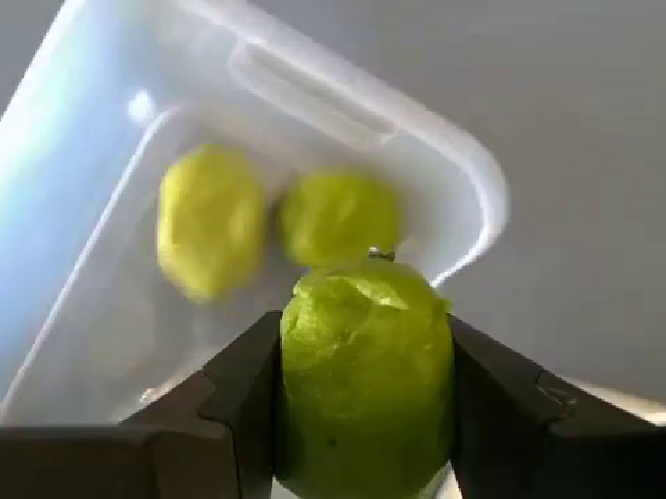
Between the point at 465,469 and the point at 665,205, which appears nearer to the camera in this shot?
the point at 465,469

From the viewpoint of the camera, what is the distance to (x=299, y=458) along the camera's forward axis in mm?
81

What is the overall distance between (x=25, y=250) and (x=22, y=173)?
0.035 m

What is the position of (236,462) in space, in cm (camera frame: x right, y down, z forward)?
(-1.5, 3.2, 6.7)

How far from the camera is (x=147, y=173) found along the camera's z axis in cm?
20.8

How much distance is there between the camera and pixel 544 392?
0.068m

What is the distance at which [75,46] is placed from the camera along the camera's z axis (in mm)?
200

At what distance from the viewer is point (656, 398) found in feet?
0.824

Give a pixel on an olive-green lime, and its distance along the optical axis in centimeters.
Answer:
[364,368], 7.9 centimeters

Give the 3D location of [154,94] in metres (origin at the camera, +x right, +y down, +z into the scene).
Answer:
(-0.083, -0.072, 0.206)

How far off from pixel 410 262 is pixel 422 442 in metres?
0.149

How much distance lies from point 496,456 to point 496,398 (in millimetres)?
10

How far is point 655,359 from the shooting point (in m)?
0.249

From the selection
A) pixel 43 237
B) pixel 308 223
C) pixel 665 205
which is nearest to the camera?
pixel 308 223

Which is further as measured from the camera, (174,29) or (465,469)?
(174,29)

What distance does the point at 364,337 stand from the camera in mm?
80

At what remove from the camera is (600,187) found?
0.238m

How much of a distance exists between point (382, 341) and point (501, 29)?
0.207 metres
